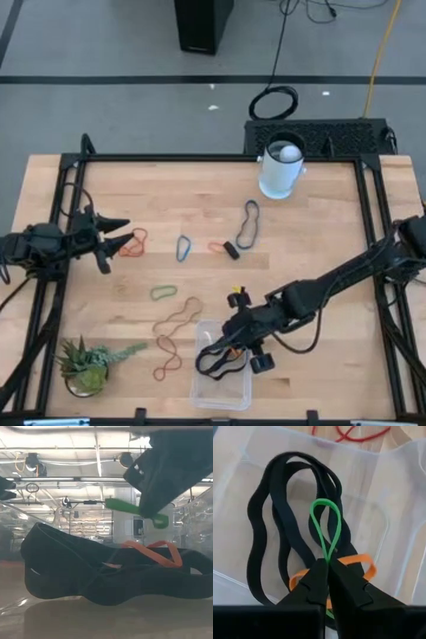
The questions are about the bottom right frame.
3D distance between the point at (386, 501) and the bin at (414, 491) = 0.028 m
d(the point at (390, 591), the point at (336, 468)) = 0.125 m
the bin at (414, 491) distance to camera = 0.187 m
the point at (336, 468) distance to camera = 0.194 m
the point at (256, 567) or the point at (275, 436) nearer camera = The point at (256, 567)
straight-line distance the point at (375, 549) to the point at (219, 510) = 0.155 m
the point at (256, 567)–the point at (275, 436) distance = 0.142 m
